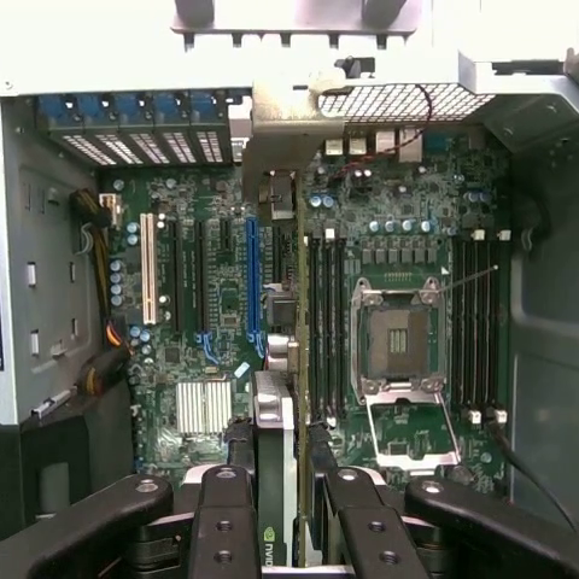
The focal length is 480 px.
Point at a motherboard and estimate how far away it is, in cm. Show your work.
Pixel: (408, 250)
Edge pixels: (115, 311), (506, 311)
Apparent size = 506 − 115 = 391 px
Physical size ≈ 31.3 cm
Depth = focal length × physical size ÷ apparent size = 480 × 31.3 ÷ 391 = 38.4 cm
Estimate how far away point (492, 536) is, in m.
0.089
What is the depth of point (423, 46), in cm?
38.9
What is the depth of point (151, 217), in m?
0.366
